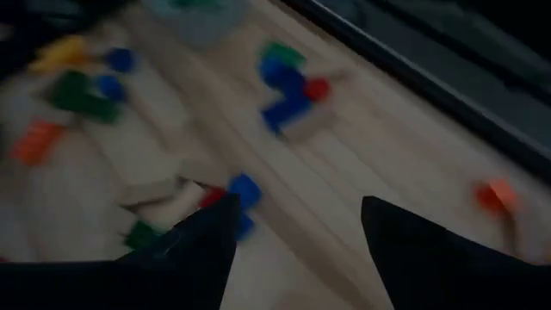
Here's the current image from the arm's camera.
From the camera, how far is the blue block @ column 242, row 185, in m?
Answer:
0.345 m
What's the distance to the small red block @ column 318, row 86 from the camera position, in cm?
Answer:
39.3 cm
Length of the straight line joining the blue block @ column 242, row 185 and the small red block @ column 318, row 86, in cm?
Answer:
17.5 cm
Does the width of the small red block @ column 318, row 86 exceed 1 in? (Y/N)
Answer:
Y
